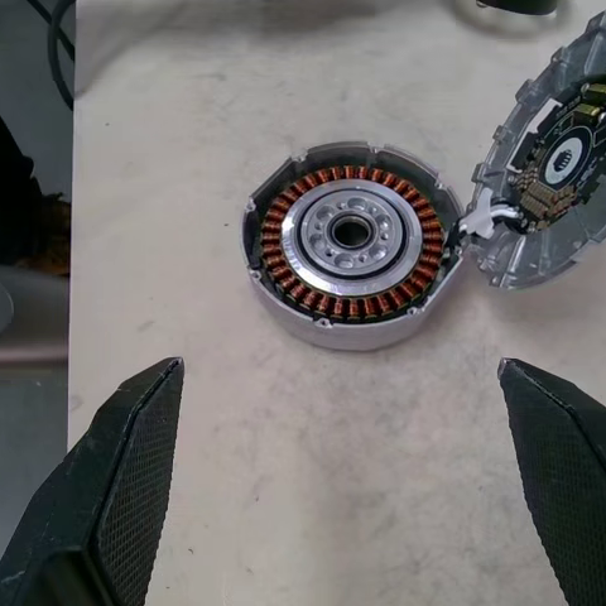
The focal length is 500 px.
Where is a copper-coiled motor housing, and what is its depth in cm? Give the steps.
Location: (349, 259)
Edges: (242, 243), (445, 249)
Apparent size = sqrt((445 - 242)^2 + (249 - 243)^2) = 203 px
Physical size ≈ 8.3 cm
Depth = focal length * physical size / apparent size = 500 * 8.3 / 203 = 20.4 cm
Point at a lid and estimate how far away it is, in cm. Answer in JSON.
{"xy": [585, 145], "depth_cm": 15.2}
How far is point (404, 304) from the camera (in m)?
0.194
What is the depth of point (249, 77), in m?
0.287
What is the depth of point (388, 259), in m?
0.199
